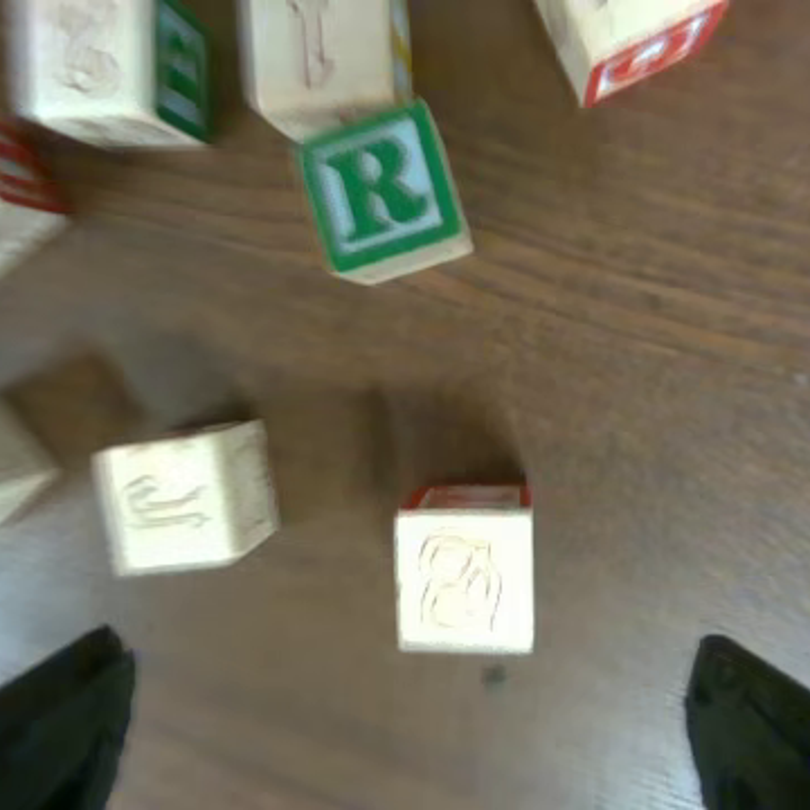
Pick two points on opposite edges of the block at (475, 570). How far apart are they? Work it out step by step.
Actual span ≈ 2.9 cm
Endpoints: (397, 570), (532, 570)
Span in the image = 532 − 397 = 135 px
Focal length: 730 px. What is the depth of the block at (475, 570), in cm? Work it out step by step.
Depth = focal length × actual span / span in the image = 730 × 2.9 / 135 = 15.7 cm
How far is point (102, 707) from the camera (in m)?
0.087
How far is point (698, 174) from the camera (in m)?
0.171
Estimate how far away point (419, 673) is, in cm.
19.3
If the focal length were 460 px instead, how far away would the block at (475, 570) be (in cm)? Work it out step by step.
Depth = focal length × actual span / span in the image = 460 × 2.9 / 135 = 9.9 cm
